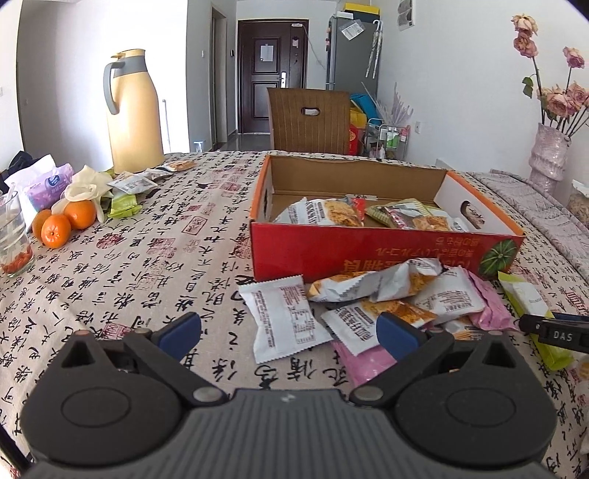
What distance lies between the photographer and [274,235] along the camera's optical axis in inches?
9.57

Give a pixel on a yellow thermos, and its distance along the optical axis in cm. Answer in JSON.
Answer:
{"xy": [134, 114], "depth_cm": 50.9}

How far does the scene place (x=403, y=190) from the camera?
0.454 m

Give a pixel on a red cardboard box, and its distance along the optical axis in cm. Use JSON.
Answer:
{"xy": [368, 254], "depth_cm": 25.3}

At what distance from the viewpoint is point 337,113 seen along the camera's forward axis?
1168 mm

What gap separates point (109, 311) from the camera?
227 millimetres

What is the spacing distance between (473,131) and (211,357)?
1.478 meters

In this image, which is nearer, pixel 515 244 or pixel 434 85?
pixel 515 244

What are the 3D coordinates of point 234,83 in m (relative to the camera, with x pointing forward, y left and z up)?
(3.959, 0.922, 2.712)

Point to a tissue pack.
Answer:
(44, 188)

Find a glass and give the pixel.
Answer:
(13, 240)

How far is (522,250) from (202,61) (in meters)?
3.403

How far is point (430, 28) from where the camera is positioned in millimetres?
1258

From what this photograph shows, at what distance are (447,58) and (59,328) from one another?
1.965 metres

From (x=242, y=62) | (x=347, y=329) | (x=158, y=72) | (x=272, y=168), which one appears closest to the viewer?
(x=347, y=329)

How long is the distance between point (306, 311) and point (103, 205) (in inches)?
16.00

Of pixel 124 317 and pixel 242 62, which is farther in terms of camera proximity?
pixel 242 62

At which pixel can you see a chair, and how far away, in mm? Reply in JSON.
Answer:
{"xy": [309, 122], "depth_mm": 1156}

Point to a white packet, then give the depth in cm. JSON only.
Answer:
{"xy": [285, 316], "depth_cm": 22.0}

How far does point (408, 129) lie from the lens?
1.910 meters

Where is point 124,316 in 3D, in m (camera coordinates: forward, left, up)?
(0.225, 0.159, -0.067)

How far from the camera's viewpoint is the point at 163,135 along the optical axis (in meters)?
2.523

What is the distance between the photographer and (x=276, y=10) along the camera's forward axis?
3318 millimetres
